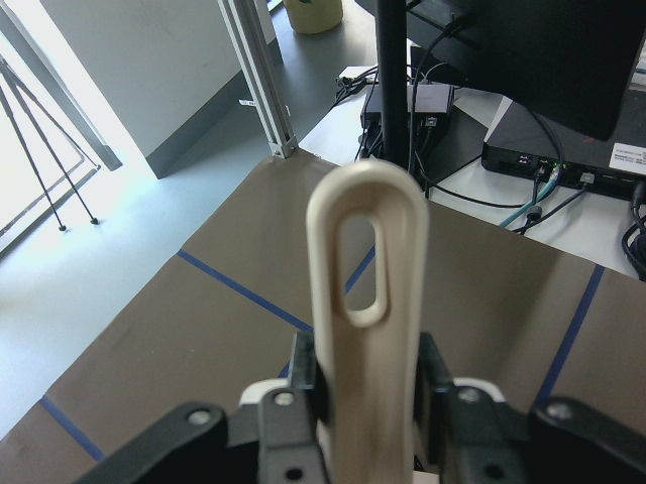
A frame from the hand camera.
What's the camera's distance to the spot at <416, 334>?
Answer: 13.4 cm
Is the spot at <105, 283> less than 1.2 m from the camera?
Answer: nope
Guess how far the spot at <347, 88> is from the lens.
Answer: 89.2 cm
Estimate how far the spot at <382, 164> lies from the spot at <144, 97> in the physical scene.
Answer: 182.7 cm
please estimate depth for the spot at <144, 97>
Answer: 172.9 cm
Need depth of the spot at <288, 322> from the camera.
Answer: 55.9 cm
